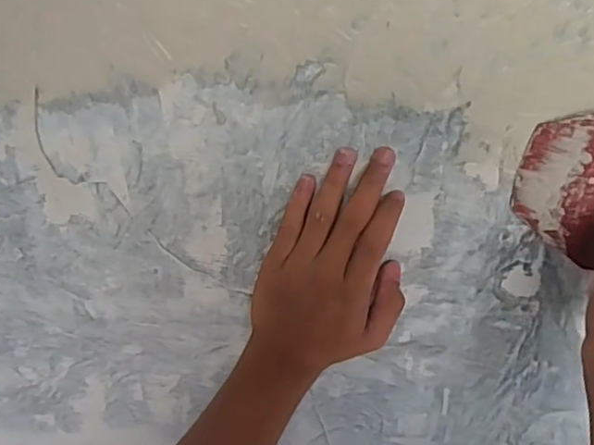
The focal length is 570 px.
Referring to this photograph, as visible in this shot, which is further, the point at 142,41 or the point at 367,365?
the point at 367,365

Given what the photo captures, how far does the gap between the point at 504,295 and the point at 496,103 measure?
5.43 inches

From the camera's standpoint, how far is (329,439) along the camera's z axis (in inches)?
18.96

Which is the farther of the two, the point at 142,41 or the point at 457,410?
the point at 457,410

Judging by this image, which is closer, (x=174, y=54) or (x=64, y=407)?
(x=174, y=54)

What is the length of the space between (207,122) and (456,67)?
0.159m

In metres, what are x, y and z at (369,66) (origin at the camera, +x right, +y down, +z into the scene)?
(0.043, -0.094, 0.349)

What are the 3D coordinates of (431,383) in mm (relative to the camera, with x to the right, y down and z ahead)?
(105, 127, 445)

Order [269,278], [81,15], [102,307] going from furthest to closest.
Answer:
[102,307] > [269,278] > [81,15]

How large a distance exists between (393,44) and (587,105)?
0.401 feet

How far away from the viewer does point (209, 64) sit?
35.7 centimetres

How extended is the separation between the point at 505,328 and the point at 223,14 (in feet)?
0.959

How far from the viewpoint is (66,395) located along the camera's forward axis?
487 mm

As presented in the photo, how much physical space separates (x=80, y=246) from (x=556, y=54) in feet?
1.129

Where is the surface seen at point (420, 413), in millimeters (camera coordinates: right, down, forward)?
(99, 155, 458)

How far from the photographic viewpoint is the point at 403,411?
0.459 m

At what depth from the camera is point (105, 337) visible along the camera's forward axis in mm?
456

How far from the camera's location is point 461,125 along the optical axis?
1.186 feet

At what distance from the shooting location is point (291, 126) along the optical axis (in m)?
0.369

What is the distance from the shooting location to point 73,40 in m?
0.358

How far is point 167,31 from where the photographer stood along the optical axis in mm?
350

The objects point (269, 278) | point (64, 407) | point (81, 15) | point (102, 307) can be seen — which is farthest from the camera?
point (64, 407)

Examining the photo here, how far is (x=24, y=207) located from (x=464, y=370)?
352 mm
